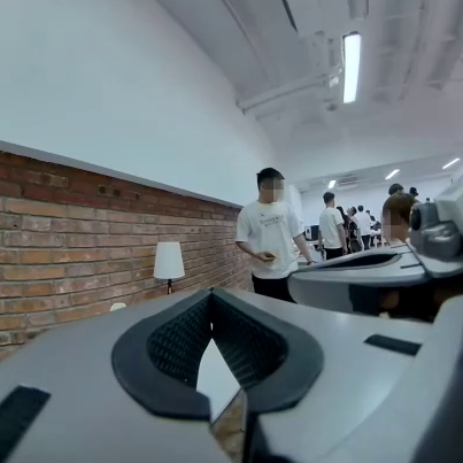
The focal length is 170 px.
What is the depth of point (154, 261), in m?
0.902
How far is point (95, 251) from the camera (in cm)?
64.9
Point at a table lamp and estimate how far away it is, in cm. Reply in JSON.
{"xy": [169, 261], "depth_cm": 79.6}
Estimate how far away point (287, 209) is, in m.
1.243
